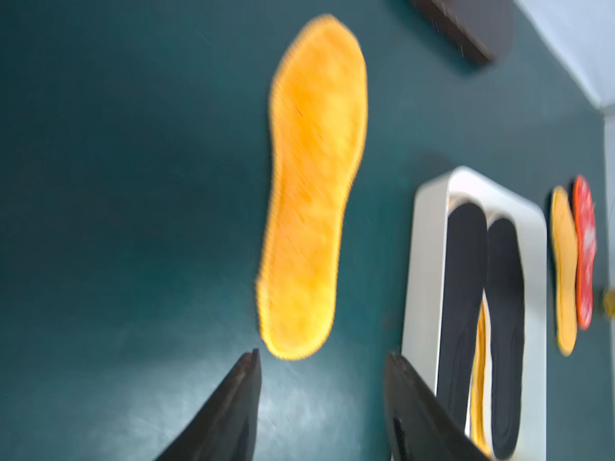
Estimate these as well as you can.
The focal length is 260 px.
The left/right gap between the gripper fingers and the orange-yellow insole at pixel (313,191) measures 0.8 centimetres left.
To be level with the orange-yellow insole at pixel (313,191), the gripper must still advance 11.0 centimetres.
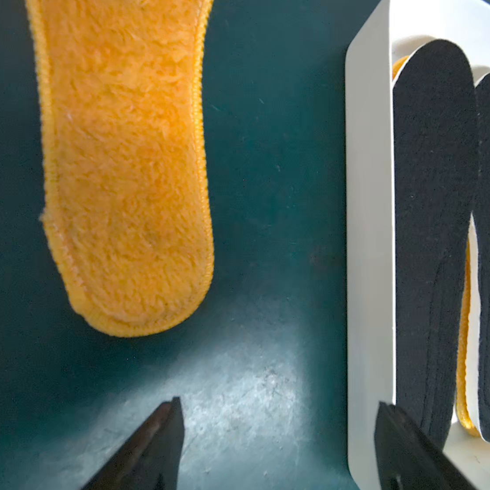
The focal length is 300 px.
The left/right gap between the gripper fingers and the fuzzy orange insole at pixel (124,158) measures 6.0 centimetres left.
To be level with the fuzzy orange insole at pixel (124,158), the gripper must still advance 5.3 centimetres.
